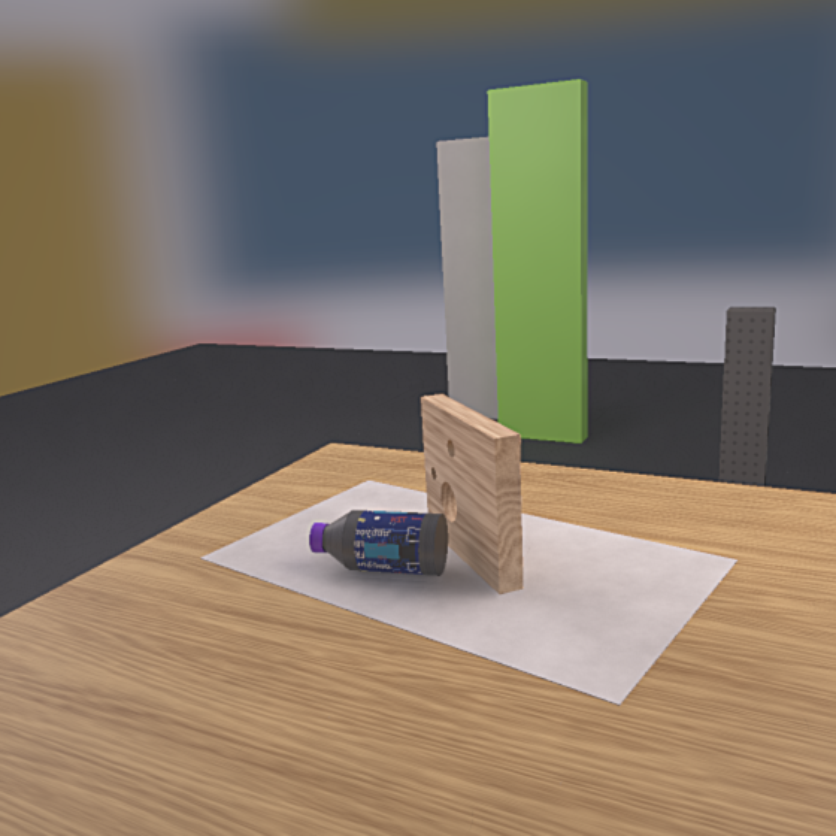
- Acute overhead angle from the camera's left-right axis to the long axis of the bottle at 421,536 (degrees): 15
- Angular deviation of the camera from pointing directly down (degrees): 75
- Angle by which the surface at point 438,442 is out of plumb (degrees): 0
